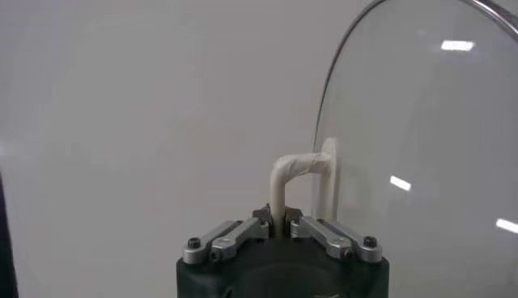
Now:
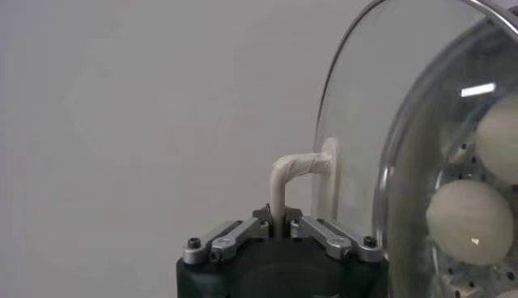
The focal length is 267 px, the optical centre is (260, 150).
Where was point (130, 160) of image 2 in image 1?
out of view
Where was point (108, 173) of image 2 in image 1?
out of view
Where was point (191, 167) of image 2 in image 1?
out of view
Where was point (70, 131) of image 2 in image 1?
out of view
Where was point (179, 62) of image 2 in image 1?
out of view
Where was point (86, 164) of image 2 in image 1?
out of view
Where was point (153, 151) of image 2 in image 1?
out of view
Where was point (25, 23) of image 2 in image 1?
out of view
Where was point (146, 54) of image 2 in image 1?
out of view
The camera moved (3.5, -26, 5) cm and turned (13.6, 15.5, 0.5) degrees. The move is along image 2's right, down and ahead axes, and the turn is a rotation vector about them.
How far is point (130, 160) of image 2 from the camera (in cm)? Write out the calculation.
Match in image 1: out of view, so can't triangulate
Depth ≈ 48.6 cm
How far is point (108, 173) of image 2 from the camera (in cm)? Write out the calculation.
Match in image 1: out of view, so can't triangulate
Depth ≈ 48.9 cm
